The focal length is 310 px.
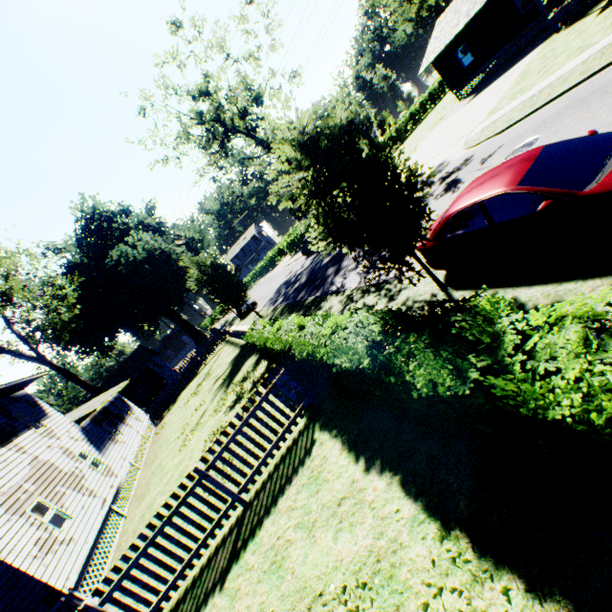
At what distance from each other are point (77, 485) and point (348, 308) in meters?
14.3

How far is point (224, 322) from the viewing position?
5228cm

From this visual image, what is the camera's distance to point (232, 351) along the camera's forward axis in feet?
82.3

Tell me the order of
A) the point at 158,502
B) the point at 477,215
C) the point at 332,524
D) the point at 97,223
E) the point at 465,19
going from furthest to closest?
1. the point at 97,223
2. the point at 465,19
3. the point at 158,502
4. the point at 477,215
5. the point at 332,524

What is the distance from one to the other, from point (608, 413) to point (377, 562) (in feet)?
11.7

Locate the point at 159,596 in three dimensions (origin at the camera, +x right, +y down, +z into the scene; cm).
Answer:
(-324, 641, 675)

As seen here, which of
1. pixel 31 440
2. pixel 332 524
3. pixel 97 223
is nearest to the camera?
pixel 332 524

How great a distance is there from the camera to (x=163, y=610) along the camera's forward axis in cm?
677

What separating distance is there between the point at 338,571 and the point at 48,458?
1558cm

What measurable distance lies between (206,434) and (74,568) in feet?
18.8

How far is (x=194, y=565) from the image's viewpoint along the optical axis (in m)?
7.05

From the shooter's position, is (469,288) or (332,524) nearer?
(332,524)

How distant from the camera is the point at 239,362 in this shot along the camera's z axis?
19.9m

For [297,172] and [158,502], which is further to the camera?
[158,502]

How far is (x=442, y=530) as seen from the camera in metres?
3.78

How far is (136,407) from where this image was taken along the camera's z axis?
2744 cm

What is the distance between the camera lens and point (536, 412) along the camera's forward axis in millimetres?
2373

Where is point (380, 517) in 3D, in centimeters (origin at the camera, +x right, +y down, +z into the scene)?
(110, 313, 452)

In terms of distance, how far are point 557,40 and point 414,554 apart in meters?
26.1

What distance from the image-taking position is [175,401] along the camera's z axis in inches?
1166

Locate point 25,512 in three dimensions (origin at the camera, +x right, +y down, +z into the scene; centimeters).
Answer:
(-977, 718, 1066)

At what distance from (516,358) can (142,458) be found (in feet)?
82.3
